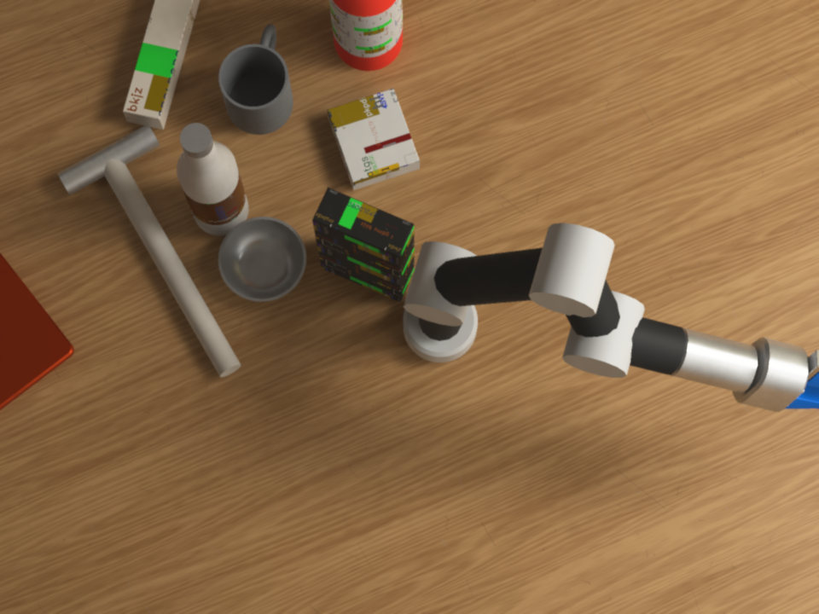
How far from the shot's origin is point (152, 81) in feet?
6.42

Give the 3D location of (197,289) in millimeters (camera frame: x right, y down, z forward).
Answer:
(-224, -18, 1923)

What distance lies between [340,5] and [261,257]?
0.934ft

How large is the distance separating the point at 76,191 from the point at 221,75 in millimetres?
204

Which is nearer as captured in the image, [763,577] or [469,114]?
[763,577]

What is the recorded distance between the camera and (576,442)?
189.6 centimetres

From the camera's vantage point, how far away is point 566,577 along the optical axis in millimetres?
1862

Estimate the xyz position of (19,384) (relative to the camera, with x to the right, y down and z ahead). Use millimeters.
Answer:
(-407, 80, 1900)

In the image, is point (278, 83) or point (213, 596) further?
point (278, 83)

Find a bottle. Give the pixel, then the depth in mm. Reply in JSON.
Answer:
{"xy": [211, 182], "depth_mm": 1798}

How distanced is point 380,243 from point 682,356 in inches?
12.50

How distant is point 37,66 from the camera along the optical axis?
1998mm

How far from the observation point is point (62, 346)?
1.91m

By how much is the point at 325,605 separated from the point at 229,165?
457 millimetres

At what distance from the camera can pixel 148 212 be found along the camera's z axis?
76.11 inches

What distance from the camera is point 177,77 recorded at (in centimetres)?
199.1

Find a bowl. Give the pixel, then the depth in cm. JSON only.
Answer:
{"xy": [262, 258], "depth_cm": 194.0}

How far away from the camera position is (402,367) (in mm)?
1915
